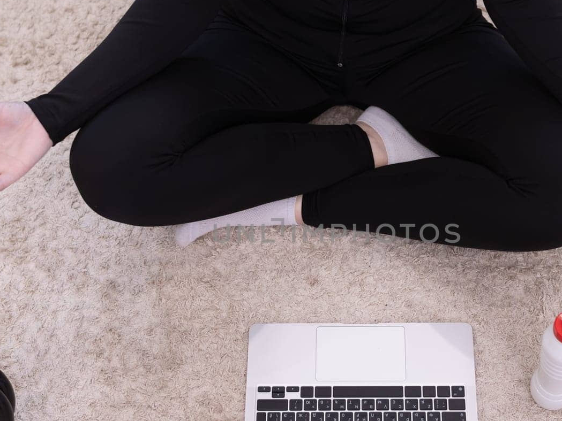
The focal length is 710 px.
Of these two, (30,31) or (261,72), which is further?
(30,31)

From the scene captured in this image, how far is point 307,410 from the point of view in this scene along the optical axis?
1036 mm

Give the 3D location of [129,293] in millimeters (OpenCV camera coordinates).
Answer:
(-249, 138, 1196)

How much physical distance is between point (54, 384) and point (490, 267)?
2.36 feet

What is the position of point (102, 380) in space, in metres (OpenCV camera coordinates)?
(-0.28, 0.27, 1.13)

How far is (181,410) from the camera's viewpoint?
1.10 meters

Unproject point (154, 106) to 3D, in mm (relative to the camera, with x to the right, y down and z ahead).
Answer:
(-180, -149, 1041)

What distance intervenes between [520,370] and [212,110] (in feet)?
2.01

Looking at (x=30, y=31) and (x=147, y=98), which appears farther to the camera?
(x=30, y=31)

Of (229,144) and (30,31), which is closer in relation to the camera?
(229,144)

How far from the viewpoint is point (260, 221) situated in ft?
3.88

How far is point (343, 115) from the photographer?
1303 millimetres

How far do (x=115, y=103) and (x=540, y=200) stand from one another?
63 centimetres

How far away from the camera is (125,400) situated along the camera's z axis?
112cm

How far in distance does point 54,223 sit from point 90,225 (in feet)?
0.21

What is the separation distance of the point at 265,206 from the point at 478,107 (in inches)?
14.6

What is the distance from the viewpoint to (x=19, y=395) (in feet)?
3.71

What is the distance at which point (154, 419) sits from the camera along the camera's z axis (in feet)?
3.60

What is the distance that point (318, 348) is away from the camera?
1.08 m

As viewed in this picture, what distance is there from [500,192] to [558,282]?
22 centimetres

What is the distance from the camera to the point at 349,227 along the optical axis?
115cm
